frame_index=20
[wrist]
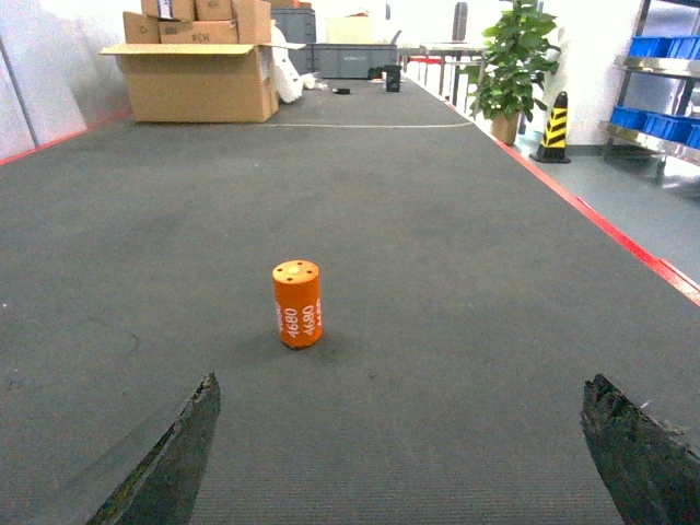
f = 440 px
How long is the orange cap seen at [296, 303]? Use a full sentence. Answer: The true length of the orange cap seen at [296, 303], not its pixel size, is 87 mm.
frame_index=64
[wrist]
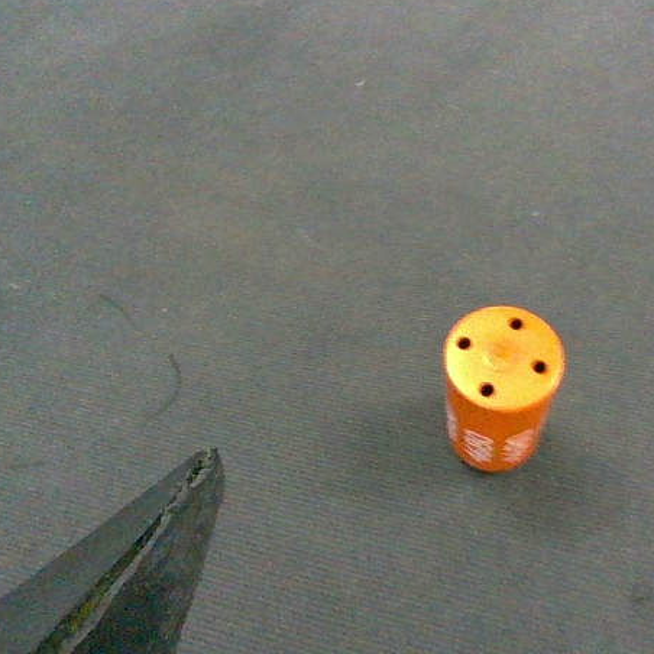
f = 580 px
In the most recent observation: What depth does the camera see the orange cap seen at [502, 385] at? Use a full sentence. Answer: The camera is separated from the orange cap seen at [502, 385] by 210 mm.
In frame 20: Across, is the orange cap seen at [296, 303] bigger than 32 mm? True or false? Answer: True
